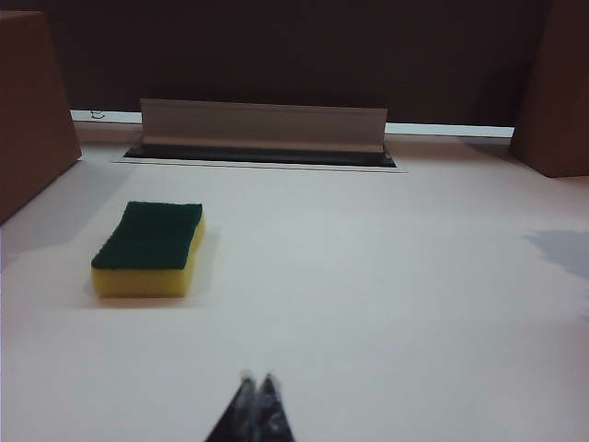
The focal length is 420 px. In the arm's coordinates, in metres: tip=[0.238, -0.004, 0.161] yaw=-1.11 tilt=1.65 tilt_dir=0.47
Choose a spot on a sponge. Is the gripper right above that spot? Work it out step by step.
Sponge: pixel (144, 261)
Spot straight below the gripper: below the image
Error right in the image ≈ -0.110 m
Error up in the image ≈ 0.201 m
Image right, in the arm's axes = (cos(yaw), sin(yaw)) = (cos(-1.11), sin(-1.11)) = (0.445, -0.896)
Image up, in the arm's axes = (-sin(yaw), cos(yaw)) = (0.896, 0.445)
Move = error right × image right + error up × image up = -0.110 × (0.445, -0.896) + 0.201 × (0.896, 0.445) = (0.131, 0.188) m
New position = tip + move = (0.238, -0.004) + (0.131, 0.188) = (0.369, 0.184) m
Distance to move = √(0.131² + 0.188²) = 0.229 m
Lined up (within 0.02 m)? 0.229 ≥ 0.02, so no
